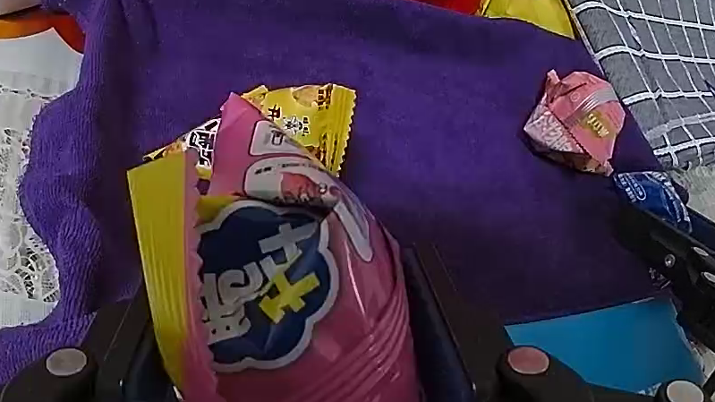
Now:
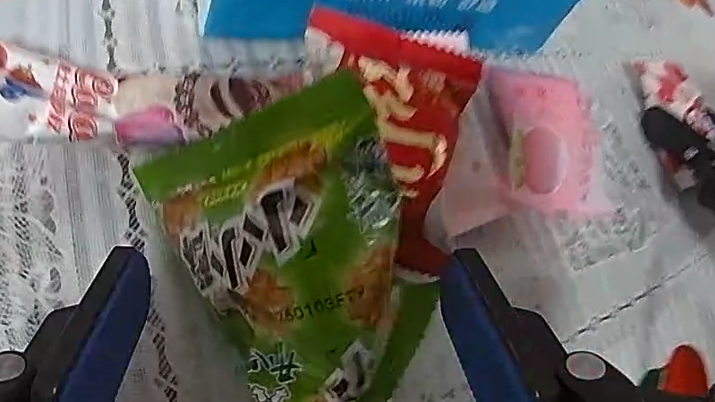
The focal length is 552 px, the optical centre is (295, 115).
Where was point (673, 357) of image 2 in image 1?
out of view
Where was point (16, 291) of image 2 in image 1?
out of view
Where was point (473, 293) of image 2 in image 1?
on the gripper
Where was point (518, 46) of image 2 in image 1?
out of view
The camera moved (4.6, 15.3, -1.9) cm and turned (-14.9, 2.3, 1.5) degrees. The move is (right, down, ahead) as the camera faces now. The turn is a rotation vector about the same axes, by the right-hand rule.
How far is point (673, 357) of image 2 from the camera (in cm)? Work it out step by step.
Same point in image 1: out of view, so can't triangulate
Depth by eye ≈ 17.9 cm
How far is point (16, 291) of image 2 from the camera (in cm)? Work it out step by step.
Same point in image 1: out of view, so can't triangulate
Depth by eye ≈ 12.5 cm
